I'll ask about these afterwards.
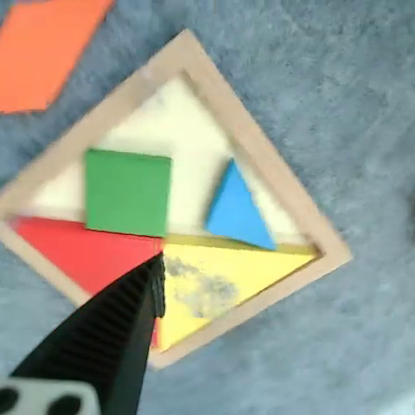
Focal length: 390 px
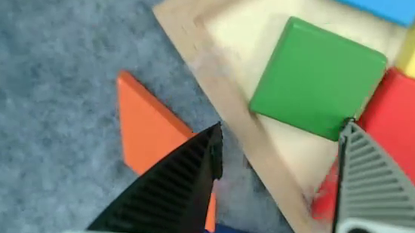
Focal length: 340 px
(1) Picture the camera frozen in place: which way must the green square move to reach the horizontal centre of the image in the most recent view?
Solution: left
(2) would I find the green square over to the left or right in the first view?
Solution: left
